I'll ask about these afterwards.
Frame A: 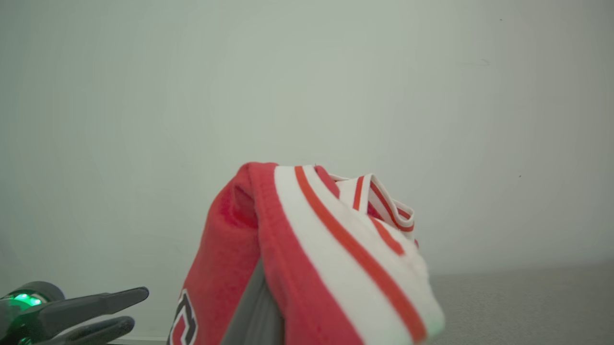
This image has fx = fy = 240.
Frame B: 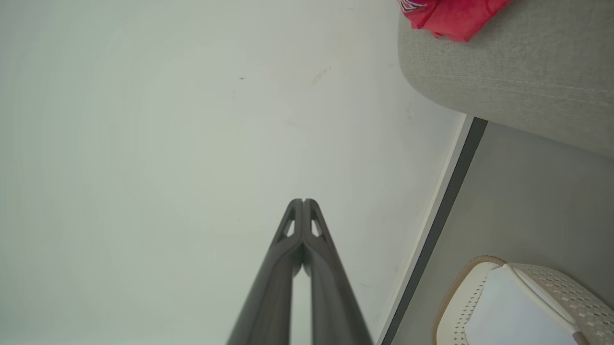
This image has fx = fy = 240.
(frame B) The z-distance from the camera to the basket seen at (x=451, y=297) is 47.0 cm.
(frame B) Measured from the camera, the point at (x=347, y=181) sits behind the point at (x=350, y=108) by 8.3 cm.
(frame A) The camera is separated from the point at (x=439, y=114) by 57.7 cm.
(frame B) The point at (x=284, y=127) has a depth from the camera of 54.3 cm.
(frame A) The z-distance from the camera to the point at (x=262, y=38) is 56.8 cm.
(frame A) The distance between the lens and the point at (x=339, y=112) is 59.1 cm.
